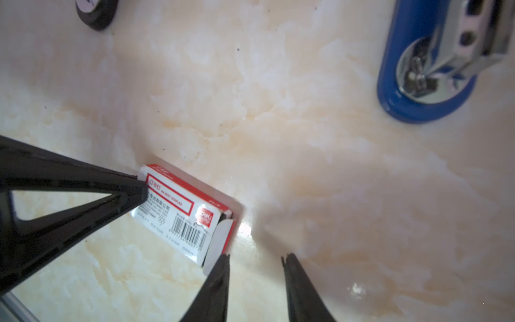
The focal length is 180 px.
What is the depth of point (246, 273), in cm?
12.1
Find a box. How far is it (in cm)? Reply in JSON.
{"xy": [190, 219], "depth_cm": 12.0}
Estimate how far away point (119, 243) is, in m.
0.15
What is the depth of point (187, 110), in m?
0.13
